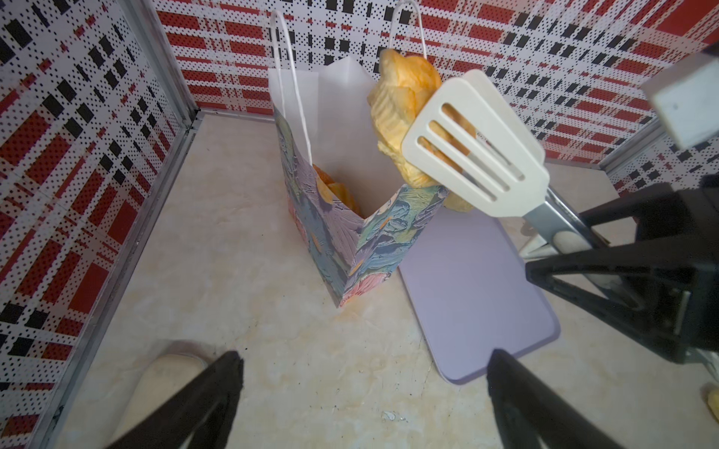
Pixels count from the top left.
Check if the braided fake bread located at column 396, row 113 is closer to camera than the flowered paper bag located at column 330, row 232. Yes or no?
Yes
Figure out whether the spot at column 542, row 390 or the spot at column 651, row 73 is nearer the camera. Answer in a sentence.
Between the spot at column 651, row 73 and the spot at column 542, row 390, the one more in the foreground is the spot at column 542, row 390.
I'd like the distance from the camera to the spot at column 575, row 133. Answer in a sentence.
The range from the camera to the spot at column 575, row 133 is 71.5cm.
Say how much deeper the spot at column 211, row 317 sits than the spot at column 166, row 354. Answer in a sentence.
Depth-wise, the spot at column 211, row 317 exceeds the spot at column 166, row 354 by 6.4cm.
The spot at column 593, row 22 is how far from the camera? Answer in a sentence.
The distance from the camera to the spot at column 593, row 22 is 49.8cm.
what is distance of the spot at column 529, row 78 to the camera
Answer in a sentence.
The spot at column 529, row 78 appears at a camera distance of 59.5cm.
